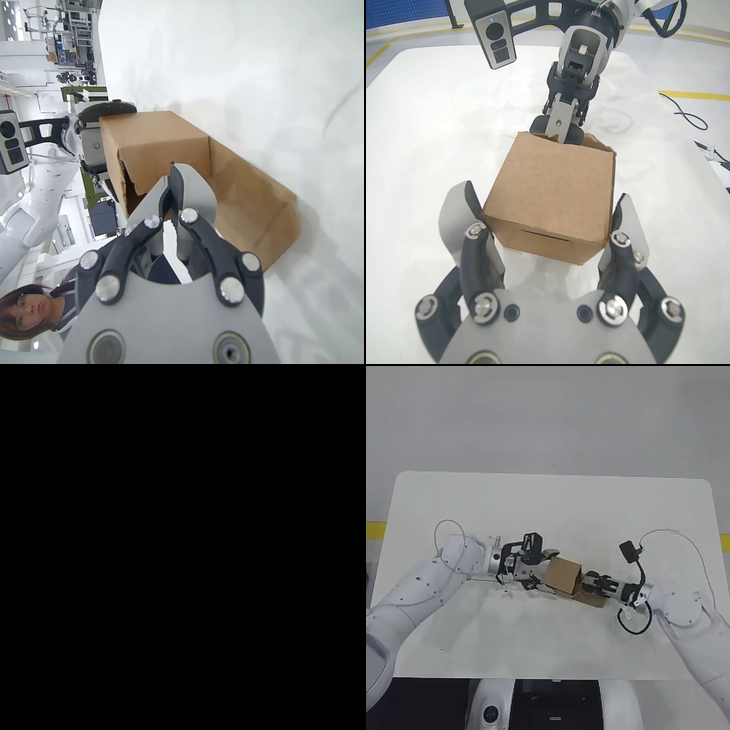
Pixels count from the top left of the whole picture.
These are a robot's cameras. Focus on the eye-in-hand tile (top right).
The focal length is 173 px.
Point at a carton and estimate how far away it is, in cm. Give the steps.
Location: (553, 194)
Opposite edges: (496, 178), (612, 206)
Apparent size = sqrt((612 - 496)**2 + (206 - 178)**2) = 119 px
True size ~ 7.7 cm
Depth = focal length * true size / apparent size = 173 * 7.7 / 119 = 11.2 cm
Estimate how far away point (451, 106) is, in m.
0.28
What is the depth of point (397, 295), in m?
0.14
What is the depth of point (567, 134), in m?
0.17
